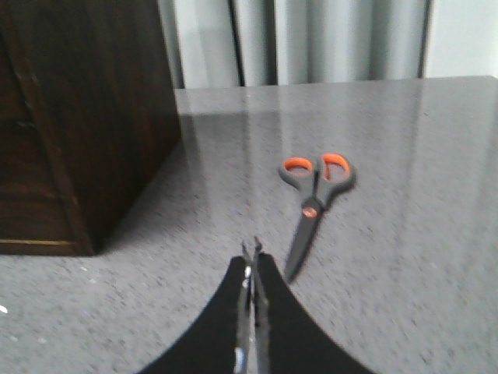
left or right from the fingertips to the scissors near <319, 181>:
right
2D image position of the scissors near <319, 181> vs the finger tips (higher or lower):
higher
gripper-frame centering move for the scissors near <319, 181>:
right: 2.8 inches, down: 2.5 inches
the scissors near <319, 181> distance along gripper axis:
10.0 inches
